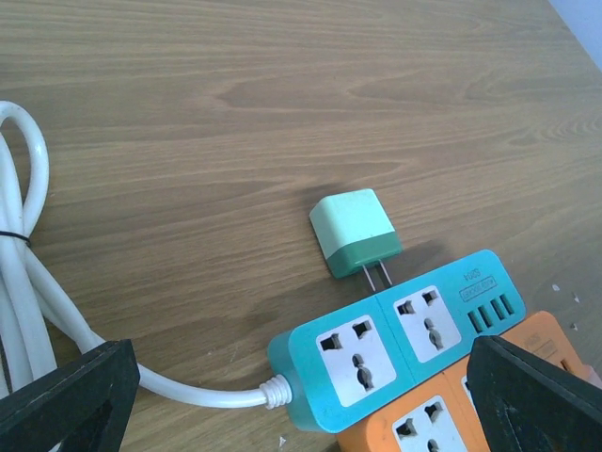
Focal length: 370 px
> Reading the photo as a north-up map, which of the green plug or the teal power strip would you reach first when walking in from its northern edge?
the green plug
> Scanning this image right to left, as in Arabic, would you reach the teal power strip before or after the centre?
before
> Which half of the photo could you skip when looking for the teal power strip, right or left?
left
